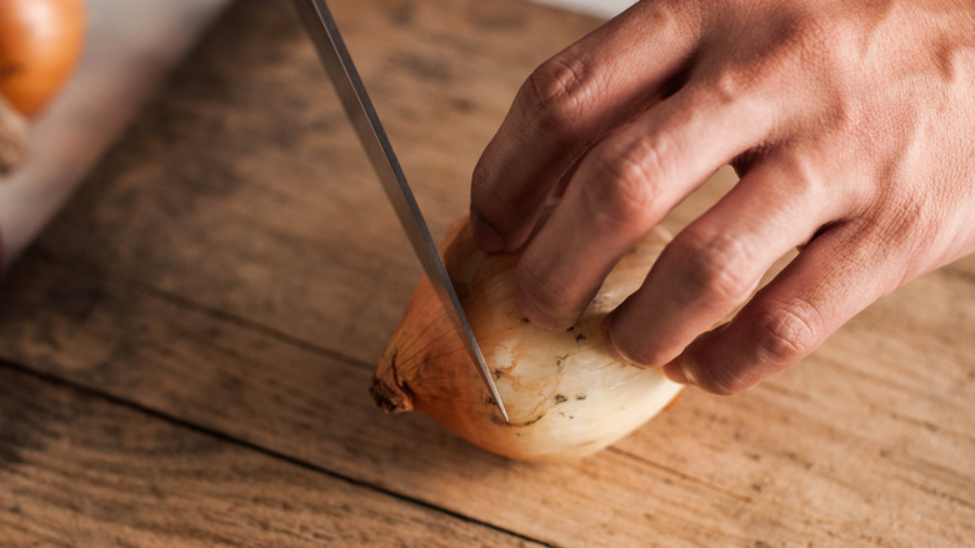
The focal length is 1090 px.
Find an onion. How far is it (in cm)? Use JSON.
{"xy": [521, 362], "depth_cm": 29.1}
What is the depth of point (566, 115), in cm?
26.5
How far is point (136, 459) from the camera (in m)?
0.332
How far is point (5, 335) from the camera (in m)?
0.365
